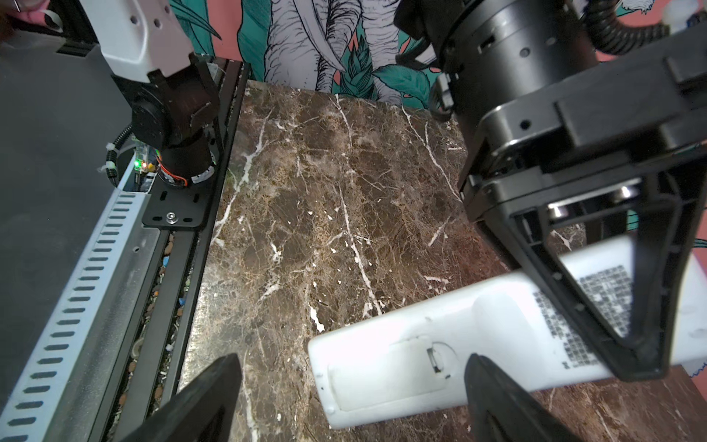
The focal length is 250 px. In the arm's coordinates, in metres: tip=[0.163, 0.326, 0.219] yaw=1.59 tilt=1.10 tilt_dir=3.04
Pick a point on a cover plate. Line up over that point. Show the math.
Cover plate: pixel (386, 367)
Spot straight below the gripper: (325, 385)
Error right in the picture ≈ 0.027 m
Error up in the picture ≈ 0.005 m
Picture right, in the arm's axes = (cos(yaw), sin(yaw)) = (cos(1.59), sin(1.59)) = (-0.019, 1.000)
Picture up, in the arm's axes = (-sin(yaw), cos(yaw)) = (-1.000, -0.019)
Move = error right × picture right + error up × picture up = 0.027 × (-0.019, 1.000) + 0.005 × (-1.000, -0.019) = (-0.006, 0.027) m
Target = tip + move = (0.163, 0.326) + (-0.006, 0.027) = (0.157, 0.353) m
Distance to move = √((-0.006)² + 0.027²) = 0.028 m
Lined up before the move (within 0.02 m)? 0.028 ≥ 0.02, so no
